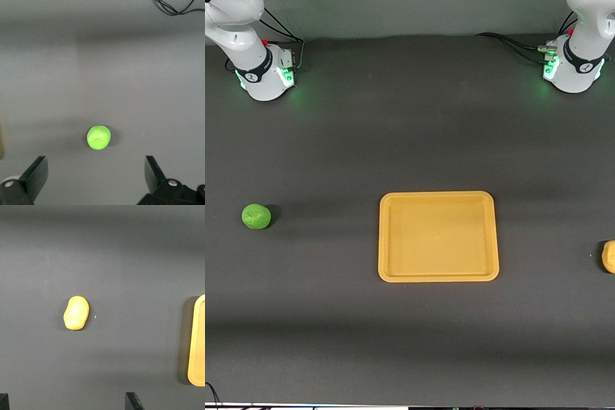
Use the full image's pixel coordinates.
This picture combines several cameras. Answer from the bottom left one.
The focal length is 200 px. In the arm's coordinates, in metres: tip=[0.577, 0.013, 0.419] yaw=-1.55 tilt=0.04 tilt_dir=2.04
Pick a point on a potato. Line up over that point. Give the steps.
Potato: pixel (76, 313)
Where the gripper would land: (81, 336)
Gap right in the image ≈ -0.012 m
Gap up in the image ≈ 0.068 m
Image right, in the arm's axes = (cos(yaw), sin(yaw)) = (cos(-1.55), sin(-1.55)) = (0.021, -1.000)
Image up, in the arm's axes = (-sin(yaw), cos(yaw)) = (1.000, 0.021)
Move = gap right × image right + gap up × image up = -0.012 × (0.021, -1.000) + 0.068 × (1.000, 0.021) = (0.068, 0.013) m
New position = tip + move = (0.577, 0.013) + (0.068, 0.013) = (0.645, 0.026) m
Length of the move = √(0.068² + 0.013²) = 0.069 m
Already lined up (within 0.02 m)? 0.069 ≥ 0.02, so no
